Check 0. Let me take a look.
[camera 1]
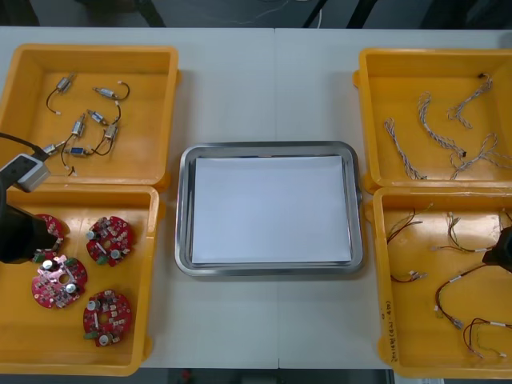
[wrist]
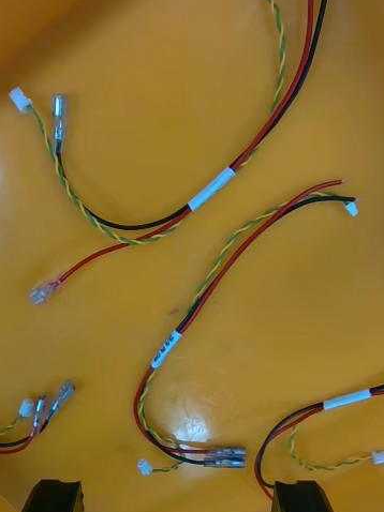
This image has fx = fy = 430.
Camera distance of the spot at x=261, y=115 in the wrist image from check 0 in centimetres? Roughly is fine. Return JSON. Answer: {"value_cm": 17}
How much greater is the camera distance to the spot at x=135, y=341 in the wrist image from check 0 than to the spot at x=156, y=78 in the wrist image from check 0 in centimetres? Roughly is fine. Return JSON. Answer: {"value_cm": 4}
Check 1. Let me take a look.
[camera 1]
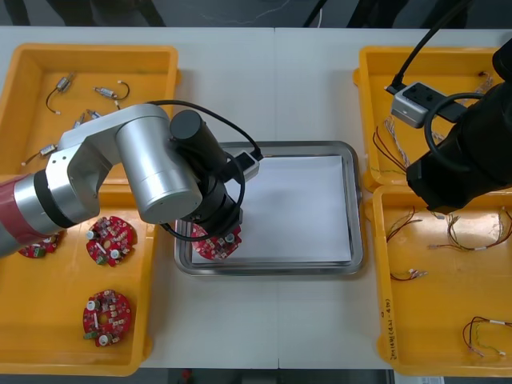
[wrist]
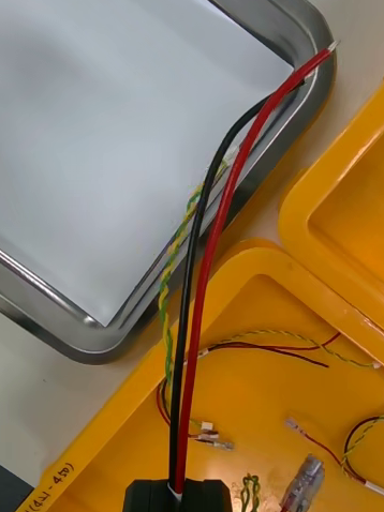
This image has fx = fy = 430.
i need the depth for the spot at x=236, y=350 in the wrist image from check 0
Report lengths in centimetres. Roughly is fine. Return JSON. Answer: {"value_cm": 21}
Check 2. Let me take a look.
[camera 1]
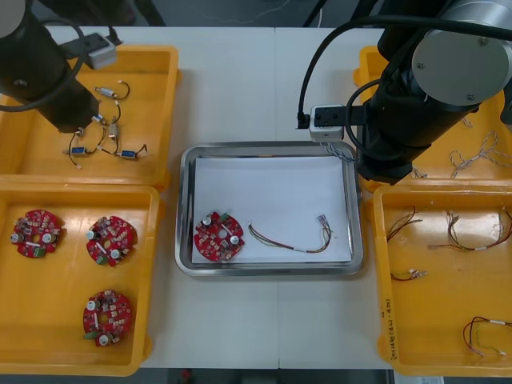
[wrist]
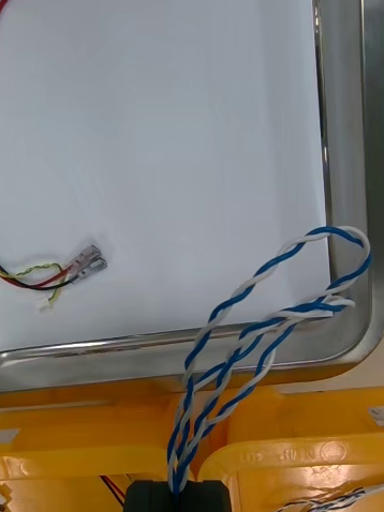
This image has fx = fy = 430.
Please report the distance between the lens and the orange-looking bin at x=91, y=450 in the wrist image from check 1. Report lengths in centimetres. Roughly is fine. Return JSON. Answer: {"value_cm": 27}
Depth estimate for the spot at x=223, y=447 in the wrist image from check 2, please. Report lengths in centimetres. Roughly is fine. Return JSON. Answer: {"value_cm": 19}
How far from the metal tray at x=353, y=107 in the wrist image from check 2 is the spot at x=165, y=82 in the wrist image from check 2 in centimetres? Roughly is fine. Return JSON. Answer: {"value_cm": 9}
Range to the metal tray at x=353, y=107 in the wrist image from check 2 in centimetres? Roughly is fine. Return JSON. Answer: {"value_cm": 20}
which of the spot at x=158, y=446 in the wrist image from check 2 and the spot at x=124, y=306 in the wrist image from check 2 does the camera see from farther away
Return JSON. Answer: {"value": "spot at x=124, y=306 in the wrist image from check 2"}
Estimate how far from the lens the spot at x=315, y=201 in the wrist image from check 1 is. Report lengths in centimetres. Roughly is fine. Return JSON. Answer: {"value_cm": 22}
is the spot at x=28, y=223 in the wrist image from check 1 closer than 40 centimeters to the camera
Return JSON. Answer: {"value": true}
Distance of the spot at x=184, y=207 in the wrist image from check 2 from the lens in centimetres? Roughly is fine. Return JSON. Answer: {"value_cm": 23}
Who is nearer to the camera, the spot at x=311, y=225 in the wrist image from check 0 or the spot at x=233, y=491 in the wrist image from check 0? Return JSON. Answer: {"value": "spot at x=311, y=225 in the wrist image from check 0"}
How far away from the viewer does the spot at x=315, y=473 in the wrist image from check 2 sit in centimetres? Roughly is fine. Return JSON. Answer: {"value_cm": 27}
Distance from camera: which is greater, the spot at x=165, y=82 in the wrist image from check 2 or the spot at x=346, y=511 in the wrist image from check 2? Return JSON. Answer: {"value": "spot at x=346, y=511 in the wrist image from check 2"}
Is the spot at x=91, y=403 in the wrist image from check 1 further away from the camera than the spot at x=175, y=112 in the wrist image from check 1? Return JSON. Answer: {"value": true}
